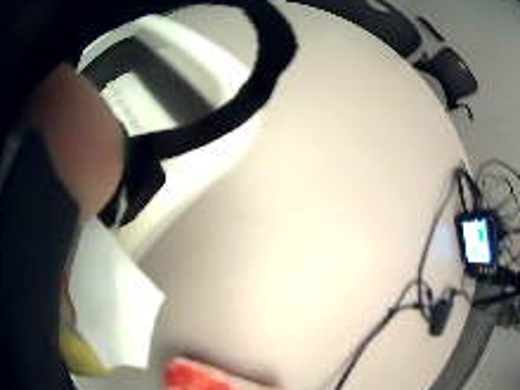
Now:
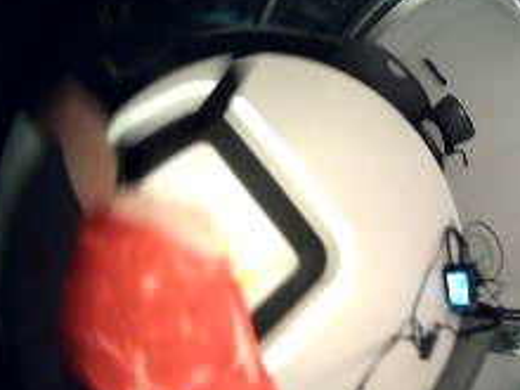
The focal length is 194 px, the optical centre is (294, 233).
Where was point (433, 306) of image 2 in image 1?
[445, 265]
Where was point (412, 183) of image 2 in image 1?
[407, 105]
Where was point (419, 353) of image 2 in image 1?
[428, 325]
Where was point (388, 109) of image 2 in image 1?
[374, 39]
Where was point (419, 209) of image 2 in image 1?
[419, 135]
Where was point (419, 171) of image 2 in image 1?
[416, 98]
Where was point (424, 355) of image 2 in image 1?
[434, 329]
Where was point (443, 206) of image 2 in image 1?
[450, 144]
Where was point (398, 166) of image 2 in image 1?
[386, 84]
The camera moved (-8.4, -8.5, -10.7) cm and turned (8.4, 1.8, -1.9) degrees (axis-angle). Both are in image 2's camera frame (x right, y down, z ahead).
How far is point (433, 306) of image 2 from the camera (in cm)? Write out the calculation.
Same point in image 1: (445, 265)
Lens distortion: too large to triangulate
Estimated depth ≈ 44.0 cm
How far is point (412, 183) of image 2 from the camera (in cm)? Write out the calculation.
Same point in image 1: (407, 105)
Lens distortion: too large to triangulate
Estimated depth ≈ 47.5 cm
